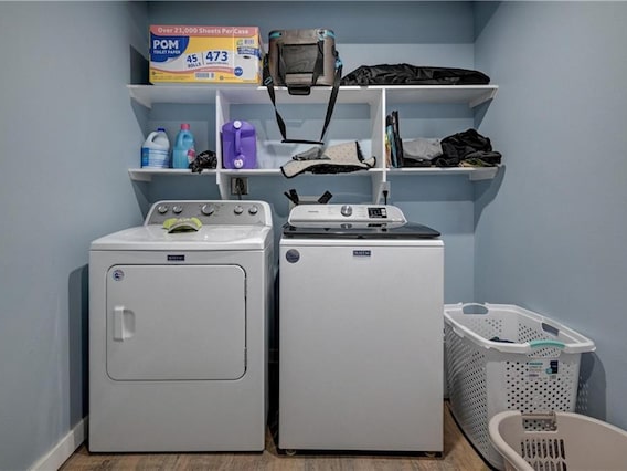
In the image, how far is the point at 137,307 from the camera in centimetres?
158

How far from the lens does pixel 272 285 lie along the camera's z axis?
7.16 feet

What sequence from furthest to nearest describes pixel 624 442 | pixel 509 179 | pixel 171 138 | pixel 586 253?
pixel 171 138
pixel 509 179
pixel 586 253
pixel 624 442

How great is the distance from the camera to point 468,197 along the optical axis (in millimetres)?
2446

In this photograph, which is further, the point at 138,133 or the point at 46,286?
the point at 138,133

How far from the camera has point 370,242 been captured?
164cm

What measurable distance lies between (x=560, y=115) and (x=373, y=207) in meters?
0.87

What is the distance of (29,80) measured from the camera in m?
1.37

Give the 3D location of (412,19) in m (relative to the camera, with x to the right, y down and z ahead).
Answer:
(0.60, -1.31, 2.43)

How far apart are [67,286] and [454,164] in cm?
191

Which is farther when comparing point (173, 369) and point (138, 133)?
point (138, 133)

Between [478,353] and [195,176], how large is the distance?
181cm

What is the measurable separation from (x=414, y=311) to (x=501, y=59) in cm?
144

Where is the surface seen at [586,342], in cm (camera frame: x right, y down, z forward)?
(99, 39, 146)

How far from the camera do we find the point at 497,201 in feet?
7.12

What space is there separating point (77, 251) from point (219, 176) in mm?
775

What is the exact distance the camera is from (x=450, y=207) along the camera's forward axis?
8.02 ft

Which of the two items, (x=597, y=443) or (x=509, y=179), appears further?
(x=509, y=179)

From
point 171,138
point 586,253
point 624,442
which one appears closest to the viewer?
point 624,442

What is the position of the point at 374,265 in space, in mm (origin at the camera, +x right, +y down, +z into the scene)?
(252, 125, 1640)

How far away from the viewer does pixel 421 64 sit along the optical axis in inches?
95.5

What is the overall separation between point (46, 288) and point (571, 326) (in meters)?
2.04

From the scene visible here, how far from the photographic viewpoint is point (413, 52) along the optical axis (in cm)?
244
